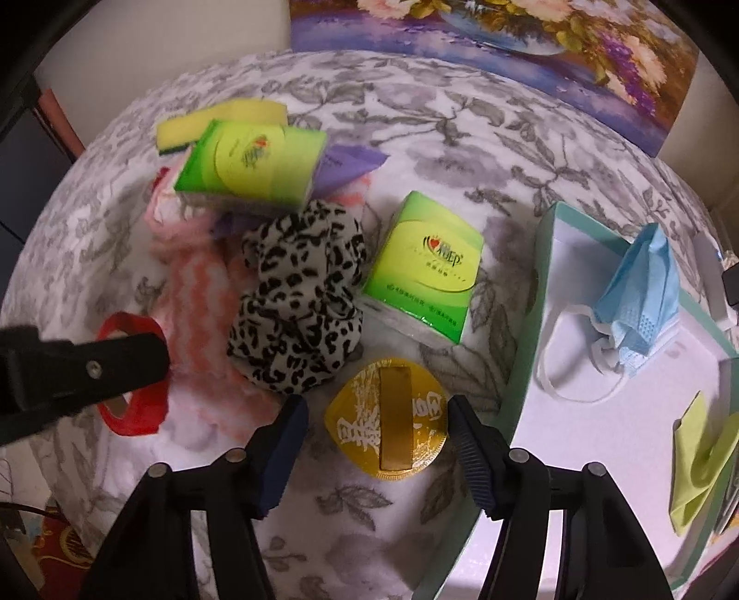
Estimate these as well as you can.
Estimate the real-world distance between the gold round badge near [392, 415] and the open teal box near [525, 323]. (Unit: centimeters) ~8 cm
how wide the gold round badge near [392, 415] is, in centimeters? ~5 cm
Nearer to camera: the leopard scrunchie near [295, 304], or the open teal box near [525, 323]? the leopard scrunchie
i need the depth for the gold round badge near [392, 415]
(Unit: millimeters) ~108 mm
